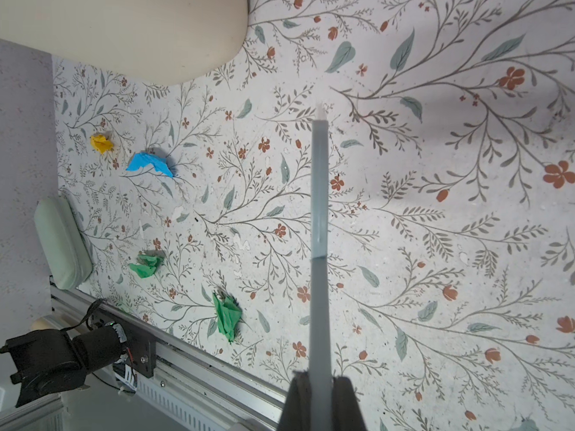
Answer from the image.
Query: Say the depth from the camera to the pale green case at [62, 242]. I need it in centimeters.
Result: About 55.0 centimeters.
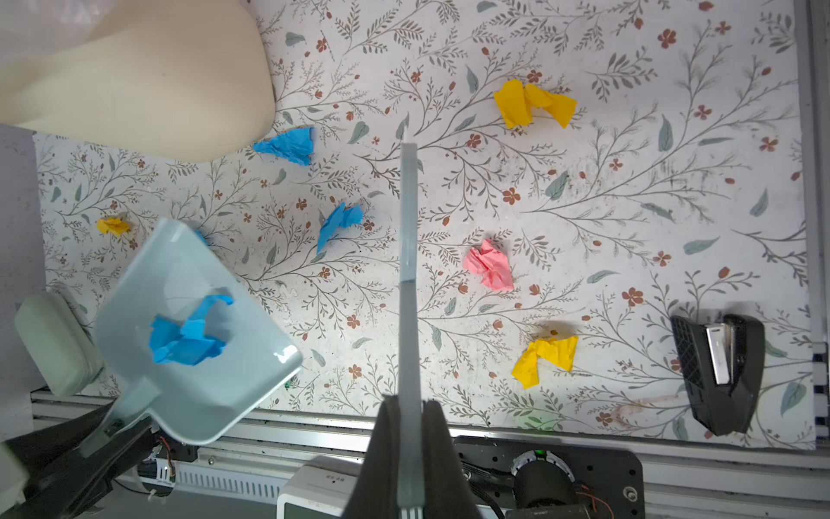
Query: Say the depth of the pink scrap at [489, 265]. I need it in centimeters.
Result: About 33.3 centimeters.
